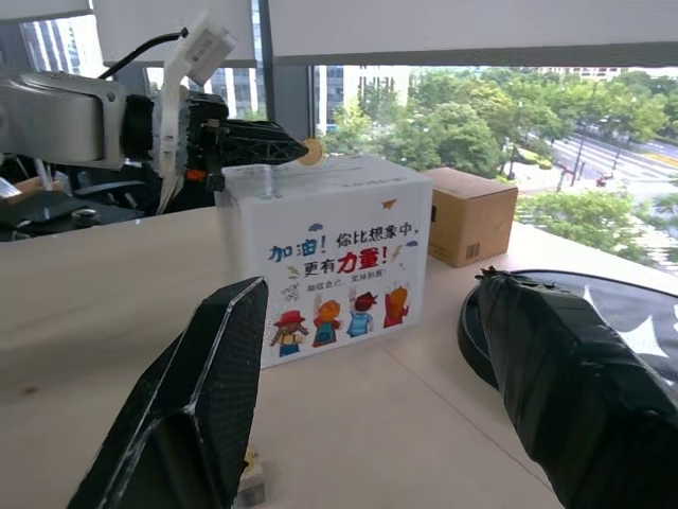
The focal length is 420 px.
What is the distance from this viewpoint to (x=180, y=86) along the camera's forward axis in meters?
0.246

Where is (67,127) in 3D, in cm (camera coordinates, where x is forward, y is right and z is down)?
(26.9, -17.2, -8.2)

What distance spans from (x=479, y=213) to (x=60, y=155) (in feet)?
1.386

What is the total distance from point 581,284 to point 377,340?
217 millimetres

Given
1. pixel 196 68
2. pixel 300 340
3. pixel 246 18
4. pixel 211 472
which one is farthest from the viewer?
pixel 246 18

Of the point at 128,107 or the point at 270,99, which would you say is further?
the point at 270,99

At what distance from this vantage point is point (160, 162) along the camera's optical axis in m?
0.285

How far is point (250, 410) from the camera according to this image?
0.272ft

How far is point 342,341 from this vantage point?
37.5cm

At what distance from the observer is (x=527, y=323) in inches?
3.03

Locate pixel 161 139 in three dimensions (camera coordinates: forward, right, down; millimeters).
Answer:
(271, -111, -74)

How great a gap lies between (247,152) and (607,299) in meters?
0.356

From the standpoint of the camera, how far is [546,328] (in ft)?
0.234

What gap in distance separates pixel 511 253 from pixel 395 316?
0.762 ft

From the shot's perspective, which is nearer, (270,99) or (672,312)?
(672,312)

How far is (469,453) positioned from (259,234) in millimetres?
211

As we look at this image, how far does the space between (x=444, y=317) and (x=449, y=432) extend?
0.463 feet

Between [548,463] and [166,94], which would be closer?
[548,463]

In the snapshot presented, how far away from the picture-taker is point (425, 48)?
2.094ft

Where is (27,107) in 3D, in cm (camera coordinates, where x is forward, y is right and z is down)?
(26.3, -19.4, -9.3)

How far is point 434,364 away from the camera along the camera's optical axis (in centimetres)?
36.0

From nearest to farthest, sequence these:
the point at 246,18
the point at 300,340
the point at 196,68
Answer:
the point at 196,68 < the point at 300,340 < the point at 246,18

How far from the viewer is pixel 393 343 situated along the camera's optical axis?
38.5 cm
